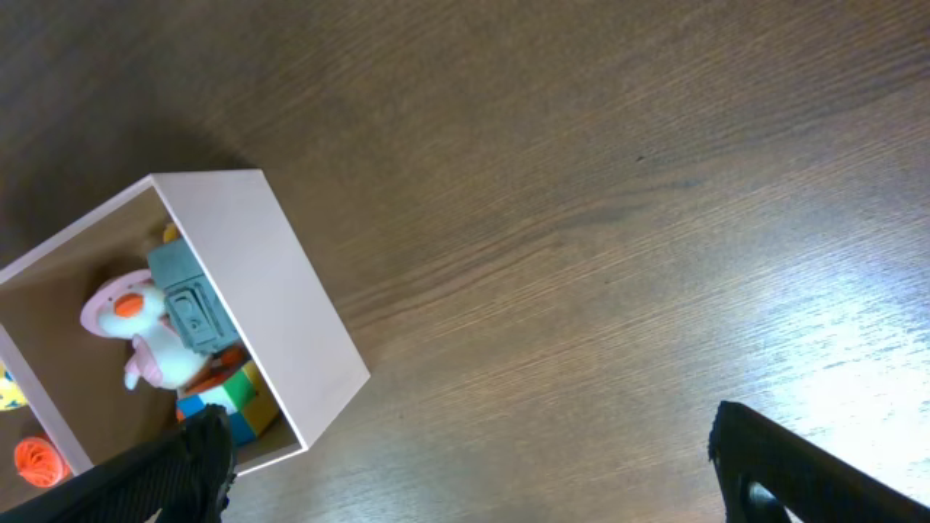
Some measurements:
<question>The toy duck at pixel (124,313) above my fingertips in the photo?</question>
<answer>Yes.</answer>
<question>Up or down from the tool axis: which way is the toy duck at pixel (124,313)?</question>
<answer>Down.</answer>
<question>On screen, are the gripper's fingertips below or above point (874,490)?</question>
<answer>Above.</answer>
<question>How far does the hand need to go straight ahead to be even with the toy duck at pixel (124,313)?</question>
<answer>23 cm.</answer>
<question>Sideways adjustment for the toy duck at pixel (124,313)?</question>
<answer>26 cm to the left.</answer>
